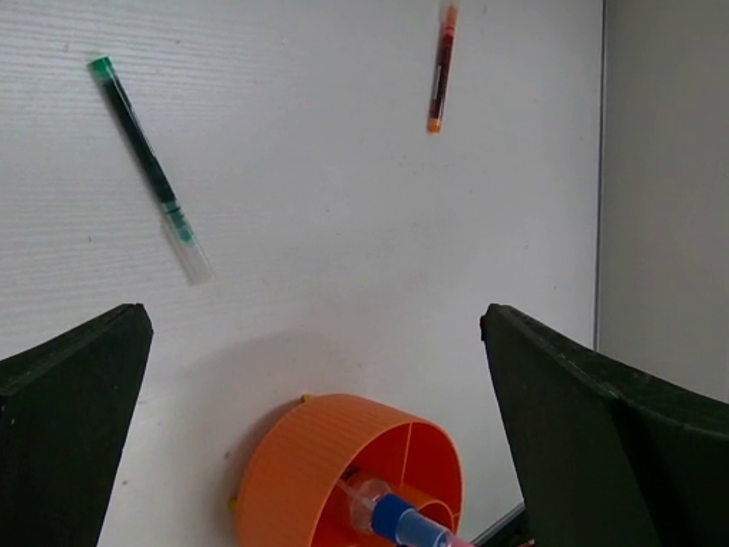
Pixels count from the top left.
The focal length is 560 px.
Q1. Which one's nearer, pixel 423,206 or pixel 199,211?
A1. pixel 199,211

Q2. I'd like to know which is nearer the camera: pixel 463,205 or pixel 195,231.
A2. pixel 195,231

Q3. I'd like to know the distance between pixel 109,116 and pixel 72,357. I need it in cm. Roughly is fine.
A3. 24

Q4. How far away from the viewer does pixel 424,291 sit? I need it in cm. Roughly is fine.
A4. 51

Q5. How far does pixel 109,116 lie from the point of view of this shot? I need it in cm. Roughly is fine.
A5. 30

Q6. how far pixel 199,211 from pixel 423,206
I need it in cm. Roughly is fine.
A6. 22

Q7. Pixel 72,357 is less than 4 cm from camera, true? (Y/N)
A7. N.

